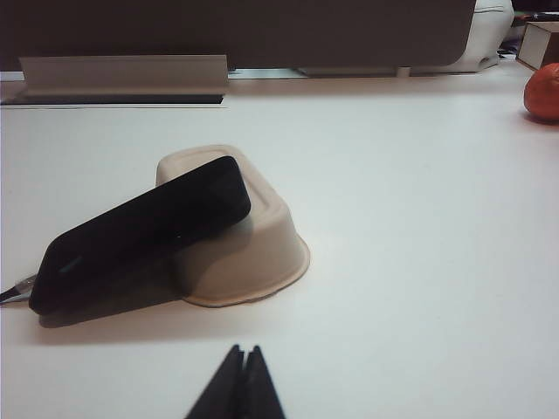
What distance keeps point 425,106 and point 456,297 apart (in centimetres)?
42.1

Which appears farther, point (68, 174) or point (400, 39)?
point (400, 39)

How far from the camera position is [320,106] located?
2.132 feet

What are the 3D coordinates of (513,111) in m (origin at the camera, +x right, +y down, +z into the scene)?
(0.353, -0.150, 0.616)

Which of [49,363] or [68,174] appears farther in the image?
[68,174]

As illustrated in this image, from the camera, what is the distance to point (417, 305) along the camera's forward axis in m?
0.29

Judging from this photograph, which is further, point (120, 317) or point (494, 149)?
point (494, 149)

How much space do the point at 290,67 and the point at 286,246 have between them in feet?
1.76

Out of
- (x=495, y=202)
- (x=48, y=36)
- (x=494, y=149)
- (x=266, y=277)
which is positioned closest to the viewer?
(x=266, y=277)

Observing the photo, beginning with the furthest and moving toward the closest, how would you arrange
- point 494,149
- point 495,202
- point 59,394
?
1. point 494,149
2. point 495,202
3. point 59,394

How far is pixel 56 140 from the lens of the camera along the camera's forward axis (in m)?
0.55

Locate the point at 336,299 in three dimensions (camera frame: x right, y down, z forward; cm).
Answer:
(3.9, 6.8, 29.5)

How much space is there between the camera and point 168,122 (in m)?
0.59

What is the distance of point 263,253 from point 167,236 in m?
0.07

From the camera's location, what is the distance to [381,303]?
29.2 cm

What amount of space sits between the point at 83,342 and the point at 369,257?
0.728ft

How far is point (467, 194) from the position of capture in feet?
1.36

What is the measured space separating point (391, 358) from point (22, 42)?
821 mm

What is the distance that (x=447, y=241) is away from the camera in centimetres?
35.2

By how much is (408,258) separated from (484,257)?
0.06m

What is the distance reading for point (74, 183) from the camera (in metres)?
0.44

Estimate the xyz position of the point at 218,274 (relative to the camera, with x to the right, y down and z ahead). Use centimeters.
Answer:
(-4.7, 4.8, 28.5)

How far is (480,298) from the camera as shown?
29.4 cm
